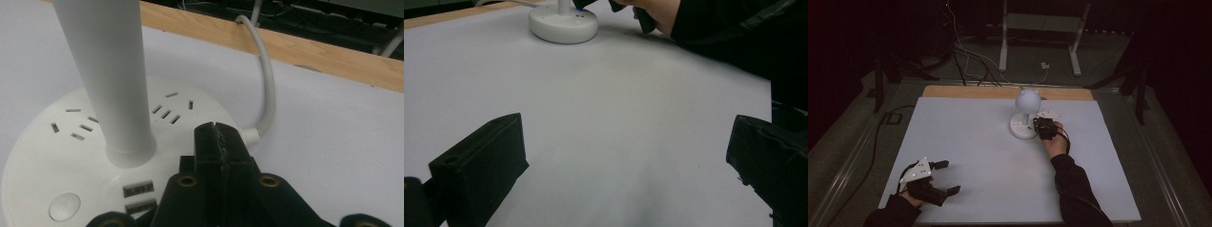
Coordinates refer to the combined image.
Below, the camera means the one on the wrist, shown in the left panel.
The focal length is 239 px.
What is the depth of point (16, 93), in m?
0.179
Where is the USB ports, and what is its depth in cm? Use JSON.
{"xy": [138, 190], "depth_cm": 10.4}
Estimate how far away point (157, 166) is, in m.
0.112
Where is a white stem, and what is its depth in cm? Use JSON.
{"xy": [106, 70], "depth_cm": 7.3}
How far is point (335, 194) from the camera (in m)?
0.142
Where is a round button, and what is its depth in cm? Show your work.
Location: (65, 207)
Edges: (49, 207), (79, 207)
Size in pixels = 79 − 49 = 30 px
True size ≈ 1.2 cm
Depth = focal length × true size ÷ size in pixels = 239 × 1.2 ÷ 30 = 9.6 cm
